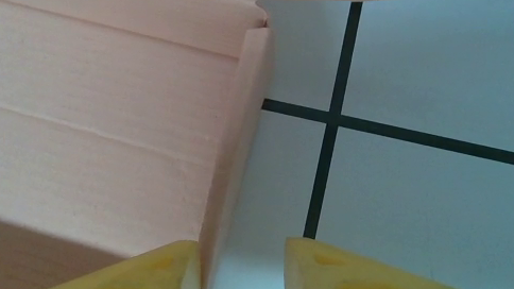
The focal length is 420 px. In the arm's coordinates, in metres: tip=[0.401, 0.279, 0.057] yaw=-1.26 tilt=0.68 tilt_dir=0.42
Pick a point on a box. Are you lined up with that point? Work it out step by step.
Box: pixel (82, 39)
Where the gripper would land if lowered vertically: (253, 242)
Gap right in the picture ≈ -0.060 m
Gap up in the picture ≈ 0.072 m
Picture right, in the arm's axes = (cos(yaw), sin(yaw)) = (cos(-1.26), sin(-1.26)) = (0.306, -0.952)
Picture up, in the arm's axes = (-sin(yaw), cos(yaw)) = (0.952, 0.306)
Move = gap right × picture right + gap up × picture up = -0.060 × (0.306, -0.952) + 0.072 × (0.952, 0.306) = (0.050, 0.079) m
Goal = tip + move = (0.401, 0.279) + (0.050, 0.079) = (0.451, 0.358) m
Length of the move = √(0.050² + 0.079²) = 0.093 m
Lined up (within 0.02 m)? 0.093 ≥ 0.02, so no
